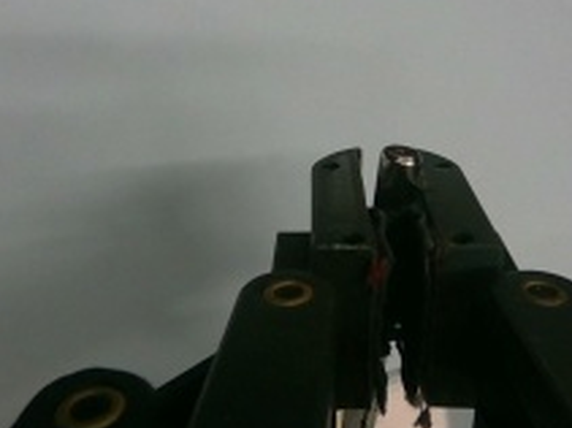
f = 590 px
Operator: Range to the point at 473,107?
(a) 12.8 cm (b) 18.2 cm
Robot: b
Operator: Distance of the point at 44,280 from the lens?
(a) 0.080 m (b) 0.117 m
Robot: b
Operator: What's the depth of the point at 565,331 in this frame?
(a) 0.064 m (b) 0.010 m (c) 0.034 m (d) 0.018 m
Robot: a
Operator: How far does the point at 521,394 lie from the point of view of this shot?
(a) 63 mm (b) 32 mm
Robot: a
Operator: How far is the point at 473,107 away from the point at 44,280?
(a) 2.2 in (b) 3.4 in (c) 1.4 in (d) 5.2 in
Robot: d
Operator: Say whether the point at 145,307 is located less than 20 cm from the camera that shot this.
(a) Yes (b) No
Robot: a
